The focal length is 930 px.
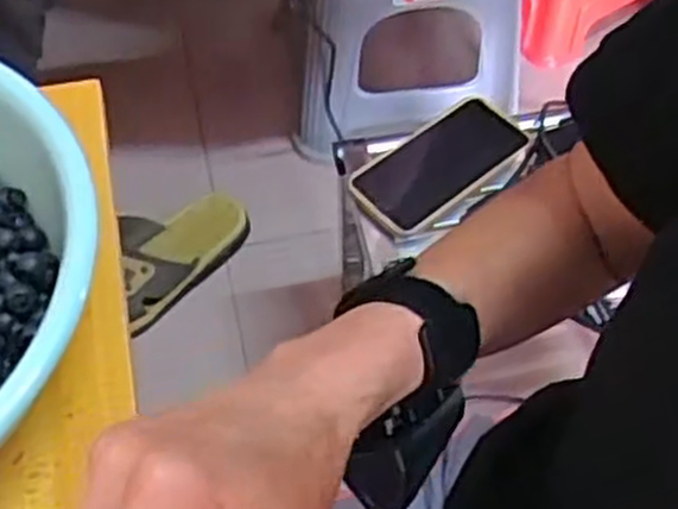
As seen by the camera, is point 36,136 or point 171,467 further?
point 36,136

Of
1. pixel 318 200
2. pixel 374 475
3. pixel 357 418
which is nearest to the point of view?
pixel 357 418

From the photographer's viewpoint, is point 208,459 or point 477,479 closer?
point 208,459

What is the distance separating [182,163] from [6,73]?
2.222ft

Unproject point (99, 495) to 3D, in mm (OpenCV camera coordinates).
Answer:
(-73, 73, 287)

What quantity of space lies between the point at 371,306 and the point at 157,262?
28.90 inches

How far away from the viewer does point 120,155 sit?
1151mm

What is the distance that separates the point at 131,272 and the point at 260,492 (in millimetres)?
804

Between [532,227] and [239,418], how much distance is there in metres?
0.169

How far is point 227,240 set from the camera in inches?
44.09

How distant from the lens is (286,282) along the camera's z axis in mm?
1122

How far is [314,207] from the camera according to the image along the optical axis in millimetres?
1164

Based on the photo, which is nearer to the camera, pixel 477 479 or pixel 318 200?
pixel 477 479

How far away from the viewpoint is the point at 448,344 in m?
0.375

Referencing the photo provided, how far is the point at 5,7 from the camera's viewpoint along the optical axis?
36.52 inches

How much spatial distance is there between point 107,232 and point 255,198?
0.182 meters

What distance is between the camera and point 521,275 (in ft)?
1.350

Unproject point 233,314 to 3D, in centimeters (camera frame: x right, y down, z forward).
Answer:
(-12.3, 7.0, 109.8)

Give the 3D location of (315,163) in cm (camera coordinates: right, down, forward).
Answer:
(-3.0, -11.7, 120.5)

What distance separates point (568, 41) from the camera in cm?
131.6

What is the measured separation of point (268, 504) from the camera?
0.290 meters

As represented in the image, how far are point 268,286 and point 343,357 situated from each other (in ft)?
2.554

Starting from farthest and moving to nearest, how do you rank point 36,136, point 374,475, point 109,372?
1. point 109,372
2. point 36,136
3. point 374,475
